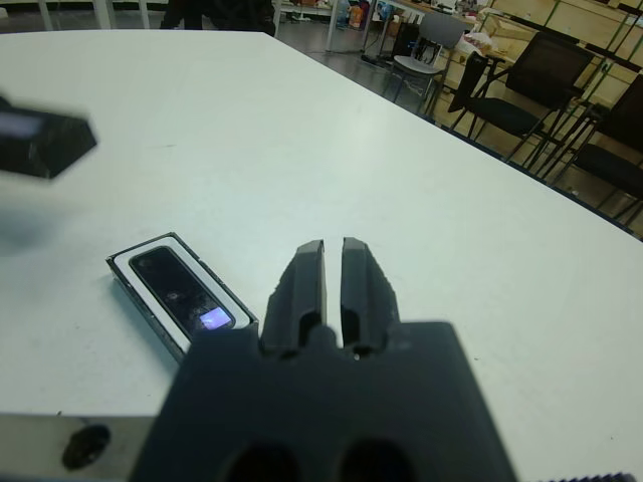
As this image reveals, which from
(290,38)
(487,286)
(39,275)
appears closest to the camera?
(39,275)

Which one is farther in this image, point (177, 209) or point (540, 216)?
point (540, 216)

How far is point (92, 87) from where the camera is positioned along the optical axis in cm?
40.3

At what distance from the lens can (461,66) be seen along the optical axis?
2.006m

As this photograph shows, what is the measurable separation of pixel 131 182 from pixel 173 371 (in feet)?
0.666

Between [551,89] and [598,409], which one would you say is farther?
[551,89]

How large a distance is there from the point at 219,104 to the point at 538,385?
50.6 centimetres

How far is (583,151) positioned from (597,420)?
1.901 metres

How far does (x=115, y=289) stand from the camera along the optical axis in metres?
0.212

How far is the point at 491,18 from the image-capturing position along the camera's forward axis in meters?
2.052

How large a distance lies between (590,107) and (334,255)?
6.935ft

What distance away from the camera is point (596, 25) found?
1.623 m

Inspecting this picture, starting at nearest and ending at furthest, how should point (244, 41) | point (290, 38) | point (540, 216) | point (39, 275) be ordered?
point (39, 275) → point (540, 216) → point (244, 41) → point (290, 38)

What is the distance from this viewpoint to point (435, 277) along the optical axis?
0.946ft

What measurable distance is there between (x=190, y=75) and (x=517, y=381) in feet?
1.989

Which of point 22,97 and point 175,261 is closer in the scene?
point 175,261

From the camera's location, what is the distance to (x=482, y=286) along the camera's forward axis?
29.3cm

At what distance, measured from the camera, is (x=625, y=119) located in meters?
1.531

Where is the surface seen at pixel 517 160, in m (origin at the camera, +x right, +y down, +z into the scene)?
(1.260, -0.662, 2.012)

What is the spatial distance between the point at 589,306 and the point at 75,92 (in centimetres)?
66.5

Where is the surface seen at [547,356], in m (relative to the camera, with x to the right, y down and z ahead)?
(0.182, 0.084, 0.250)

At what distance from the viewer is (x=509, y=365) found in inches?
9.38

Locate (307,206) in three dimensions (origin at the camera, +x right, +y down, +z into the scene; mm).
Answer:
(-26, -56, 321)
